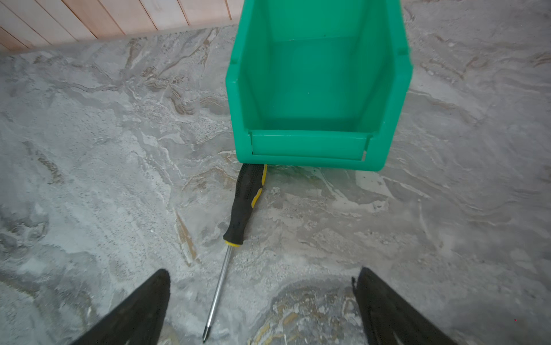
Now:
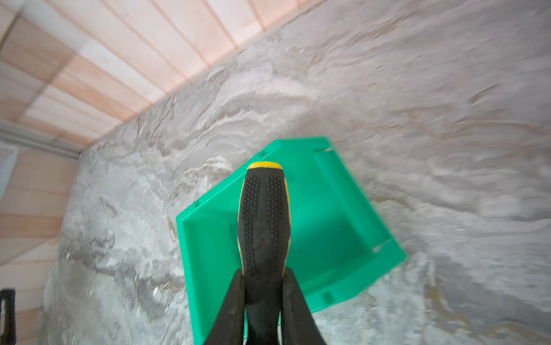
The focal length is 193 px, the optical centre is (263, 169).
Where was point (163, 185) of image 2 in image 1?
[173, 161]
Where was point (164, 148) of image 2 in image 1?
[182, 102]
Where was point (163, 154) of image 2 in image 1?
[178, 111]
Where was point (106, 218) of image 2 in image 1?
[35, 181]
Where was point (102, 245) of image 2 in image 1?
[14, 228]
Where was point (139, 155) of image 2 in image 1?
[127, 97]
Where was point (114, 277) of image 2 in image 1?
[35, 298]
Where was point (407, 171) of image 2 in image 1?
out of view
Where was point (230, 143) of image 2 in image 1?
hidden
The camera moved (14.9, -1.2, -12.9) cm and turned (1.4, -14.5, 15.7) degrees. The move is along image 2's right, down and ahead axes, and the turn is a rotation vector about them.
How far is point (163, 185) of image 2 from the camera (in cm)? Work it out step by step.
Same point in image 1: (173, 161)
Lens distortion: small
Without the rotation = (173, 161) rotated by (-1.4, 14.5, -15.7) degrees = (228, 183)
Parallax in x = 228 − 163 = 65 px
Pixels from centre = 228 − 263 = -35 px
Depth = (focal length × move right − pixels from centre × move ahead) ÷ parallax = (193 × 14.9 − (-35) × (-12.9)) ÷ 65 = (2875.7 − 451.5) ÷ 65 = 2424.2 ÷ 65 = 37.3 cm
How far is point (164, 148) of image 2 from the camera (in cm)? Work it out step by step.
Same point in image 1: (182, 102)
Lens distortion: small
Without the rotation = (182, 102) rotated by (-1.4, 14.5, -15.7) degrees = (222, 128)
Parallax in x = 222 − 164 = 58 px
Pixels from centre = 222 − 263 = -41 px
Depth = (focal length × move right − pixels from centre × move ahead) ÷ parallax = (193 × 14.9 − (-41) × (-12.9)) ÷ 58 = (2875.7 − 528.9) ÷ 58 = 2346.8 ÷ 58 = 40.5 cm
